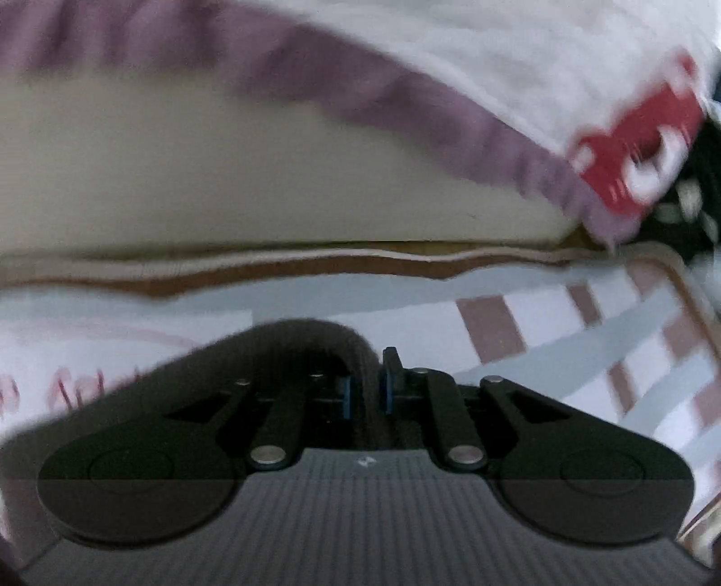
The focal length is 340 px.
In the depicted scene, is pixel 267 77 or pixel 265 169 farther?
pixel 265 169

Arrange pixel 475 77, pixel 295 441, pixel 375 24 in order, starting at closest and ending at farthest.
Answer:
pixel 295 441 < pixel 375 24 < pixel 475 77

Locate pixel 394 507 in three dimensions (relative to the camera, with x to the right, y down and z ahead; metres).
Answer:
(0.005, 0.037, 0.050)

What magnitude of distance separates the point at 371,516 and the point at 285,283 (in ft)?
0.80

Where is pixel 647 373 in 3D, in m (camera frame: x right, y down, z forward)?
(0.453, 0.128, 0.387)

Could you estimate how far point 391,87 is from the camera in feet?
0.56

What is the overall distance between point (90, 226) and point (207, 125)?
4.65 inches

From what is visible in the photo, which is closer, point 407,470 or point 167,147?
point 407,470

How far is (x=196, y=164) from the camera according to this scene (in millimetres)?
183

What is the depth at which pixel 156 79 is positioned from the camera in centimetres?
12.3

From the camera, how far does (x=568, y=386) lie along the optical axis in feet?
1.07

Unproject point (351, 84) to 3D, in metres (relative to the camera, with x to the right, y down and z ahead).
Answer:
(-0.007, -0.118, 0.164)

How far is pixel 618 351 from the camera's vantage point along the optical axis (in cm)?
40.5

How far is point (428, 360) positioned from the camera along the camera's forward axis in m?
0.28

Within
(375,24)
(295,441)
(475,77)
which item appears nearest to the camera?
(295,441)

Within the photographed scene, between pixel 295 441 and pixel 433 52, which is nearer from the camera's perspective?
pixel 295 441

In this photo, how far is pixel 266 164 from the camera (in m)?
0.21

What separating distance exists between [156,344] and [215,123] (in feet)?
0.51

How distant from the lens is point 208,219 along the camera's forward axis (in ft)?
0.74

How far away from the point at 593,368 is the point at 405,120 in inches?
15.16

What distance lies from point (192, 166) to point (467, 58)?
0.18 meters

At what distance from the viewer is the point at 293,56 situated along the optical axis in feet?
0.46

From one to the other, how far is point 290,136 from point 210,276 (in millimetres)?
130
